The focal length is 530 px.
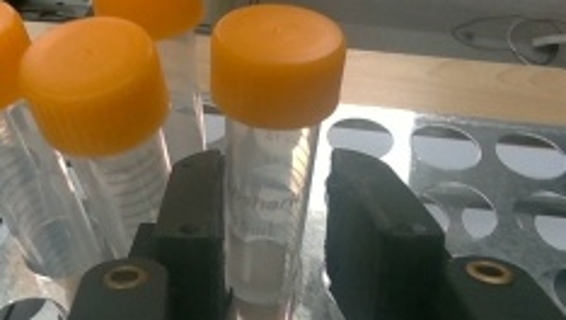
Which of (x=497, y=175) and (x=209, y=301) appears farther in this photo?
(x=497, y=175)

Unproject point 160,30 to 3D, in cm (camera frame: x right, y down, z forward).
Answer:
(-2.3, -2.4, 9.9)

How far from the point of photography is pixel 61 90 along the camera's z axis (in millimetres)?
72

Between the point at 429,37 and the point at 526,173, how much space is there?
1577 millimetres

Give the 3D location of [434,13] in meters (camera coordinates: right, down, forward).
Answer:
(0.473, -0.459, 1.748)

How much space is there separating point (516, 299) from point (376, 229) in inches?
0.80

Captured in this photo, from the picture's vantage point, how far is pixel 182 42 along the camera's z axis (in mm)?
105

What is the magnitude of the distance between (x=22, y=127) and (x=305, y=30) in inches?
2.12

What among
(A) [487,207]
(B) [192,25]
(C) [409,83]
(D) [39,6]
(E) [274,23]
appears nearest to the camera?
(E) [274,23]

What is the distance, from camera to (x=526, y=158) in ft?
0.499

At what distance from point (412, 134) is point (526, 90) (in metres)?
0.210

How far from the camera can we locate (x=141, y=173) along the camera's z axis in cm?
7.9

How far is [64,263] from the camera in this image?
0.348 feet

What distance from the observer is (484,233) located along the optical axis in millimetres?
131

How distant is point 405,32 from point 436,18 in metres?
0.147

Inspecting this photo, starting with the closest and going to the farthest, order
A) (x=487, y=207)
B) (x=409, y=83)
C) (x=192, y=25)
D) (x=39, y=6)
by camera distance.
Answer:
(x=192, y=25)
(x=487, y=207)
(x=409, y=83)
(x=39, y=6)

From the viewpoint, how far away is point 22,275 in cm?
11.1

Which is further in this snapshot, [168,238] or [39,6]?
[39,6]

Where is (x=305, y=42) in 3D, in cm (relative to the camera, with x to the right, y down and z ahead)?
(0.3, -1.5, 6.8)

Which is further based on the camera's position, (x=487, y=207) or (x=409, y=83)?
(x=409, y=83)

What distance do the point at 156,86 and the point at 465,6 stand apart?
188.0 cm

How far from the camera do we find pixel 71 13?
1598 millimetres

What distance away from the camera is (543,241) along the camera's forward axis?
13.1 centimetres
